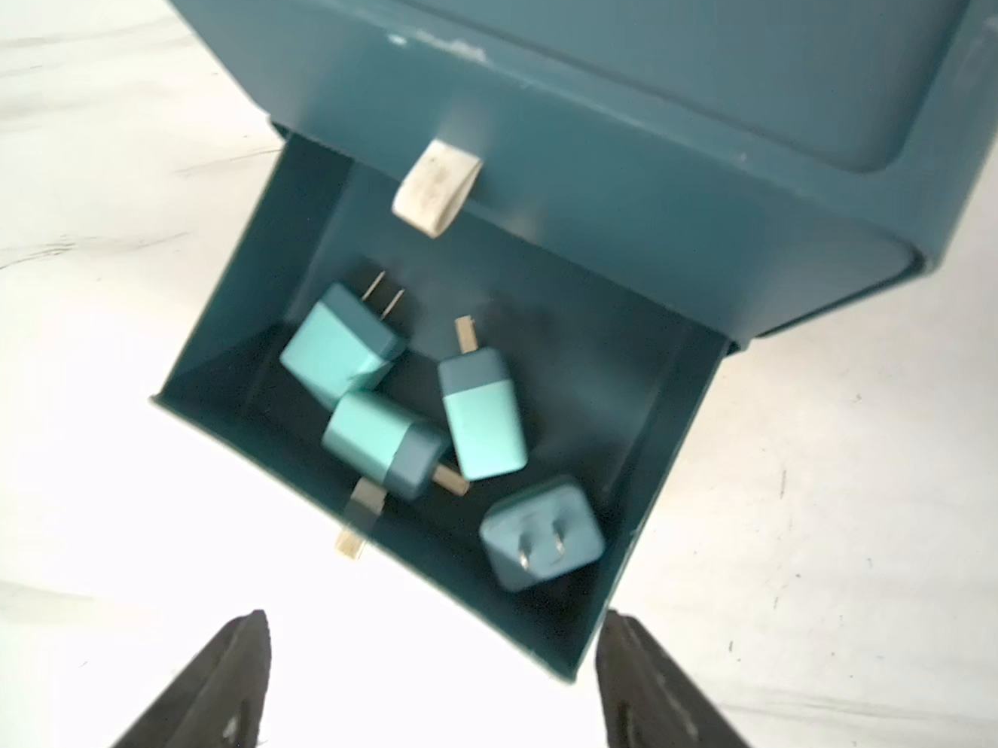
Input: What is the distance that the fingertips are from the teal plug at (479, 398)? I need it in centimeters. Digits only.
Output: 13.6
